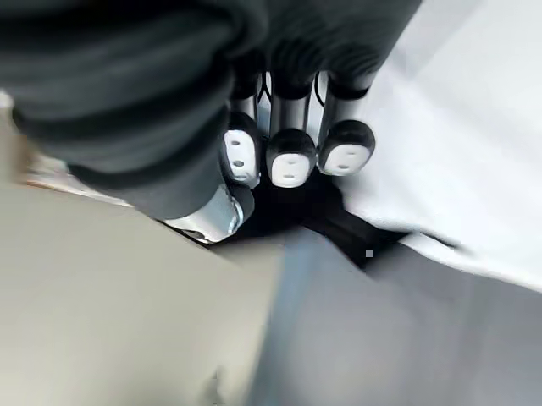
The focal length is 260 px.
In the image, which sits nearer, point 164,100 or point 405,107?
point 164,100

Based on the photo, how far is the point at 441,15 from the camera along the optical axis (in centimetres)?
12.4

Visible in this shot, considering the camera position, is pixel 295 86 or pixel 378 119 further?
pixel 378 119

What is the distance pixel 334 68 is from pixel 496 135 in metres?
0.174

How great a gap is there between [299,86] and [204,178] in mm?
60

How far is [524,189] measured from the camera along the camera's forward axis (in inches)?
8.15

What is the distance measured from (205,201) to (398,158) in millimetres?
220

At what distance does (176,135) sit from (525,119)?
21.1cm

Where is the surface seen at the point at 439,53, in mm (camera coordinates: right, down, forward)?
(98, -89, 142)

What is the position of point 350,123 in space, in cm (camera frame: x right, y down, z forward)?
(3.4, -3.5, 10.0)

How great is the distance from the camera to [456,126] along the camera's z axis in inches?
7.17

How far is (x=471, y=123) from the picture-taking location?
0.573ft

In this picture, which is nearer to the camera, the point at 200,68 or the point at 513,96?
the point at 200,68

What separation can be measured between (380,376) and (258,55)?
1.072 m

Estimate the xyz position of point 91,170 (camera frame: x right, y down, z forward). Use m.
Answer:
(-0.035, -0.009, 0.052)

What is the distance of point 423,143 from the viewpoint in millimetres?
211

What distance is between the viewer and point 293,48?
6.2 centimetres

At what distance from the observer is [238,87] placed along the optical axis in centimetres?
9.8

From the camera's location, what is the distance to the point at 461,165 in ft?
0.702

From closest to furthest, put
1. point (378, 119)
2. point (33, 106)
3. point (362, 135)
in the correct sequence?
point (33, 106)
point (362, 135)
point (378, 119)

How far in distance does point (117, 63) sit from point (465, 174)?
270 millimetres

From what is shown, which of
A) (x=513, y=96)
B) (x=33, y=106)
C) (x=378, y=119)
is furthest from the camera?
(x=378, y=119)

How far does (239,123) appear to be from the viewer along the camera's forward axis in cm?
9.9
